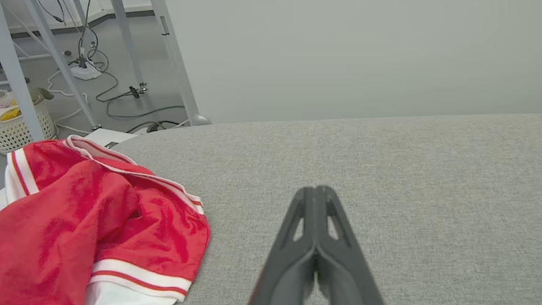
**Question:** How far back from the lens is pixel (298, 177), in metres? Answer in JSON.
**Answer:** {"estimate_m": 0.347}

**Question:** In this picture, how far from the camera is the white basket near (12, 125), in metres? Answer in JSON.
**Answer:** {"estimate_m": 1.217}

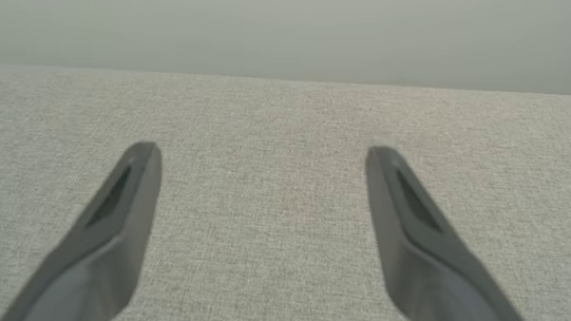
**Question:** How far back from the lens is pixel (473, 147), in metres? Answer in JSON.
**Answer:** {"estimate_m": 0.378}

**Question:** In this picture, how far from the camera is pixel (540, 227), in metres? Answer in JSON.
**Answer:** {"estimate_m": 0.317}

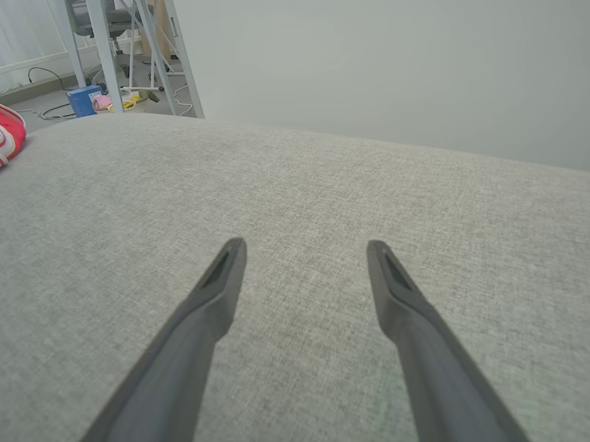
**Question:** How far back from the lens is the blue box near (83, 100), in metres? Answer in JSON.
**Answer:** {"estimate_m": 1.456}

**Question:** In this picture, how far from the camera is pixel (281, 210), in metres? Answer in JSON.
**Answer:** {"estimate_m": 0.182}

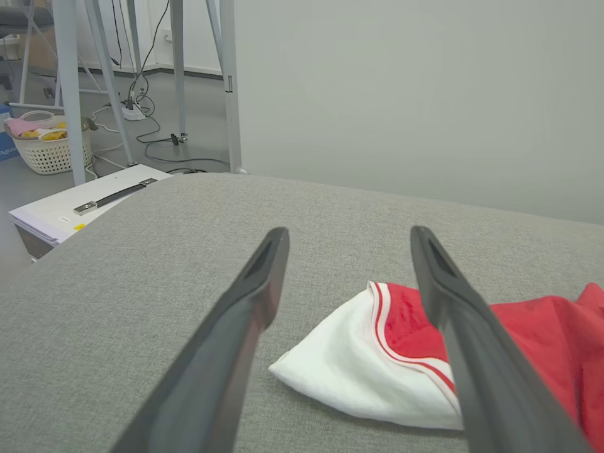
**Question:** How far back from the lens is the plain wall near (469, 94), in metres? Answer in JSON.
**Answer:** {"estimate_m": 0.539}

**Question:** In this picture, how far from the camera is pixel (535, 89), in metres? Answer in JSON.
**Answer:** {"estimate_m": 0.503}

